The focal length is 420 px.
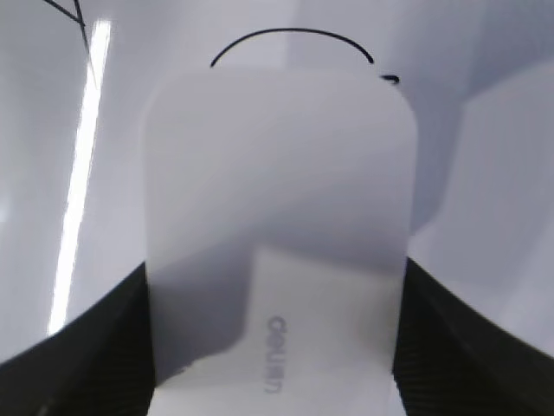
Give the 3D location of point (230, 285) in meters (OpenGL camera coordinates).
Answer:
(-0.011, -0.022, -0.098)

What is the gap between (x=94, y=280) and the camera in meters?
0.259

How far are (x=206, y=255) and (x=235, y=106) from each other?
34mm

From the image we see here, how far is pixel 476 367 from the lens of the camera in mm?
70

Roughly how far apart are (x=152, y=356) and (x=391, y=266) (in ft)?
0.196

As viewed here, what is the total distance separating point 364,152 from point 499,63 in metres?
0.126

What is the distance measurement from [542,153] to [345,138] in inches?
5.59

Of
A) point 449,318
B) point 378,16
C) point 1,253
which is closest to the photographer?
point 449,318

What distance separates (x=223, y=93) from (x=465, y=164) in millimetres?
146

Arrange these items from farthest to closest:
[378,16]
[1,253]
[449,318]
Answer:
[1,253]
[378,16]
[449,318]

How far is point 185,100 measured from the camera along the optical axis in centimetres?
9.3

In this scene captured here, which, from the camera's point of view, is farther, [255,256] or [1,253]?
[1,253]

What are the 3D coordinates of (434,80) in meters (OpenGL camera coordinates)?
(0.070, 0.050, -0.192)

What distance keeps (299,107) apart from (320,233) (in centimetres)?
2.9

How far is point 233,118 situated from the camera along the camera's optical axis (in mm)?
94

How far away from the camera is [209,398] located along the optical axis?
0.339 ft

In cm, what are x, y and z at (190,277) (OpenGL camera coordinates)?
(-2.1, -2.0, -9.8)

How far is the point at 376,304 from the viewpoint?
10.1cm

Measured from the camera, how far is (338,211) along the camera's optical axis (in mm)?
97

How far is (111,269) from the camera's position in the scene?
25.5cm

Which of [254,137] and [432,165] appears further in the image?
[432,165]

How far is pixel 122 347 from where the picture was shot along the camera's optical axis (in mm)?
84

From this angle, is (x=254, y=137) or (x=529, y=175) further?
(x=529, y=175)
